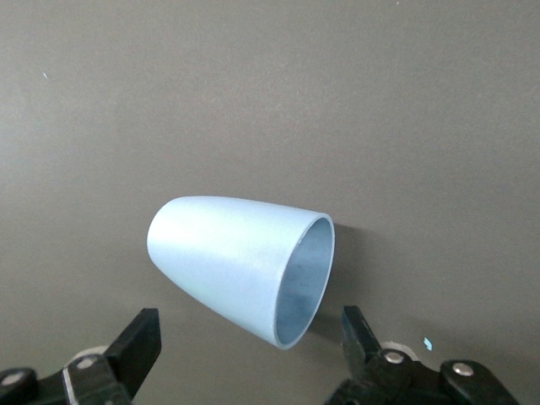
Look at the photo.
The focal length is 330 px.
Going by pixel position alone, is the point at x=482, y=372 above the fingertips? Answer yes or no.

No.

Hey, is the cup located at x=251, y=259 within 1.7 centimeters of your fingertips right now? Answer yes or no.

No.

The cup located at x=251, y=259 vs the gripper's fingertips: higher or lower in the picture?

Higher.

